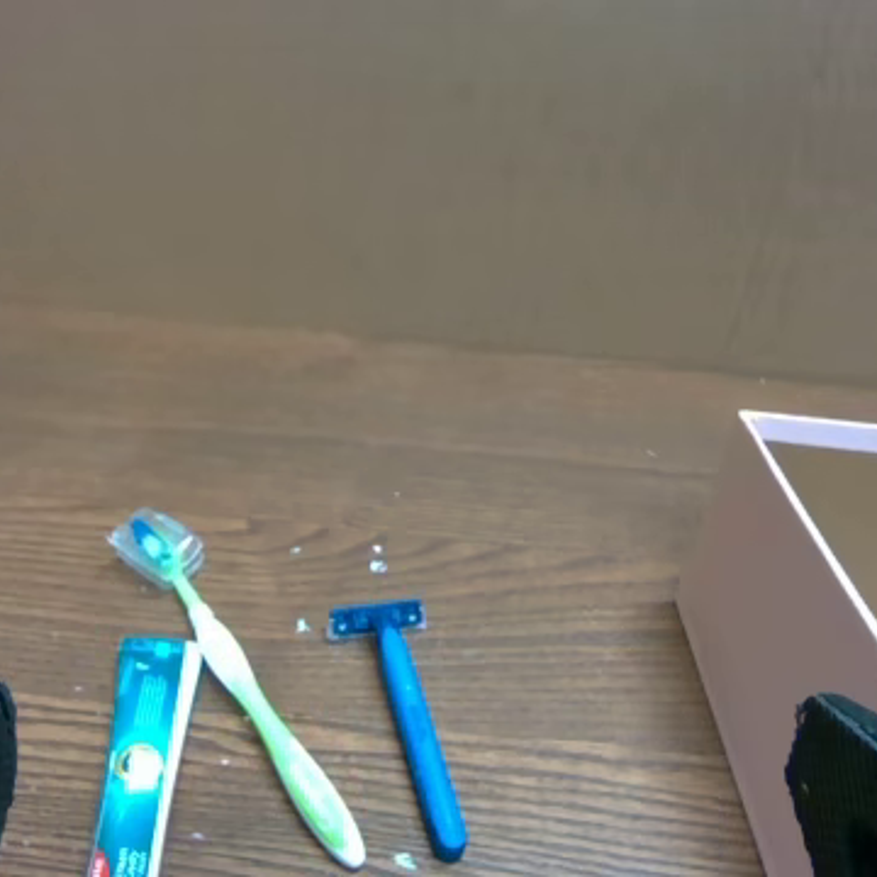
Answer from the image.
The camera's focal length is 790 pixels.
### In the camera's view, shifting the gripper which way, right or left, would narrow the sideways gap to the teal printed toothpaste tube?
left

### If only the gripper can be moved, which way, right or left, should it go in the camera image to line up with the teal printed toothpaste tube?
left

